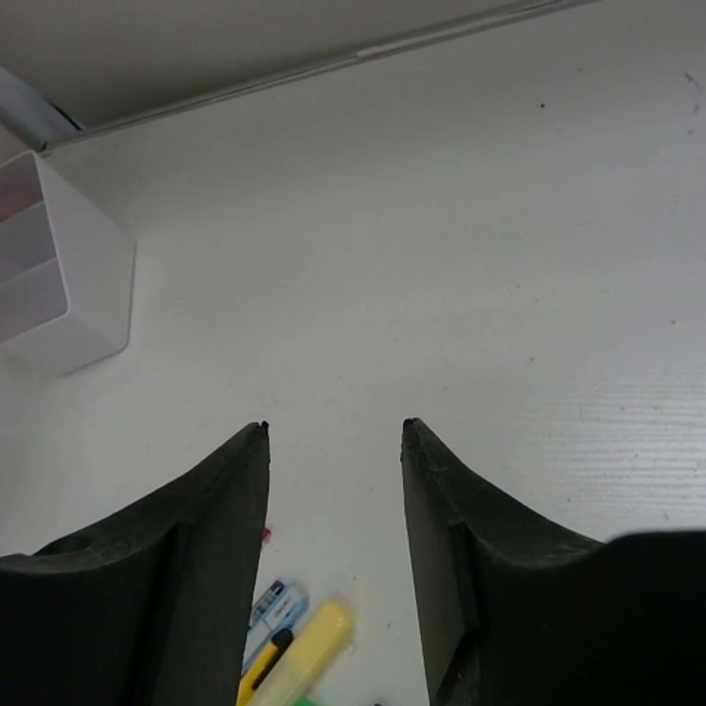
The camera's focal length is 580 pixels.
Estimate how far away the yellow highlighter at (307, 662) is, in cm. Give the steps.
Actual size ≈ 2.3 cm
Opposite edges: (289, 648), (321, 672)
Size in the image = √((321 - 289)² + (672 - 648)²) = 40 px
Distance from the camera = focal length × actual size / size in the image = 580 × 2.3 / 40 = 33.4 cm
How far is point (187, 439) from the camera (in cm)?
47.4
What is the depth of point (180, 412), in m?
0.489
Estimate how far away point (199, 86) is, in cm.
76.2
